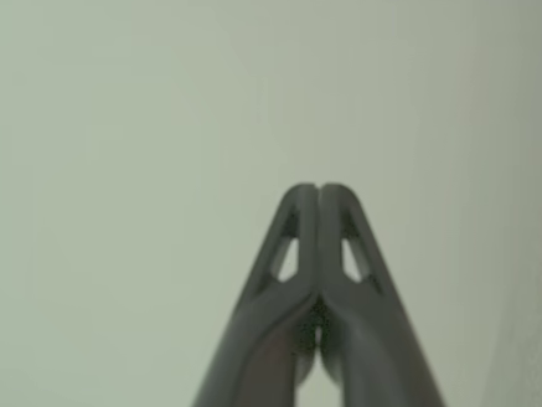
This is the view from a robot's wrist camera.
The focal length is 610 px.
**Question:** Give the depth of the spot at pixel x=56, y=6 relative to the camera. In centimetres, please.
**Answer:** 72.8

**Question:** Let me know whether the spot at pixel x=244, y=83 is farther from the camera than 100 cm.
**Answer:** no

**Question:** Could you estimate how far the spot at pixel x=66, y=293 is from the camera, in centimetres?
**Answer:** 101.8

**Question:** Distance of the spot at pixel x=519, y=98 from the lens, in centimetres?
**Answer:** 71.6

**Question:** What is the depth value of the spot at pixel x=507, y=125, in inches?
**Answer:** 29.2

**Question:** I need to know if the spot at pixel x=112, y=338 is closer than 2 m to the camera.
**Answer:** yes

